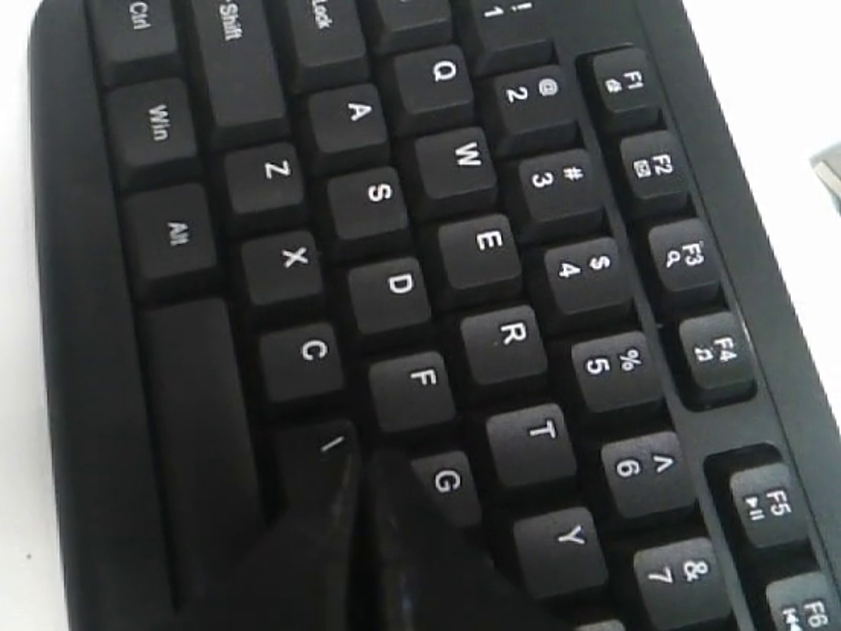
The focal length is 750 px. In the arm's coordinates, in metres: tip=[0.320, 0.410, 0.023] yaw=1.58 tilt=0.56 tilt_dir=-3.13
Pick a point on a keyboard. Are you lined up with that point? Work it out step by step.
Keyboard: pixel (447, 232)
Where the gripper would land: (359, 540)
Offset right in the picture ≈ 0.017 m
Offset up in the picture ≈ 0.059 m
Picture right, in the arm's axes = (cos(yaw), sin(yaw)) = (cos(1.58), sin(1.58)) = (-0.009, 1.000)
Picture up, in the arm's axes = (-sin(yaw), cos(yaw)) = (-1.000, -0.009)
Move = offset right × picture right + offset up × picture up = 0.017 × (-0.009, 1.000) + 0.059 × (-1.000, -0.009) = (-0.059, 0.016) m
Goal = tip + move = (0.320, 0.410) + (-0.059, 0.016) = (0.261, 0.426) m
Distance to move = √((-0.059)² + 0.016²) = 0.061 m
Lined up (within 0.02 m)? 0.061 ≥ 0.02, so no
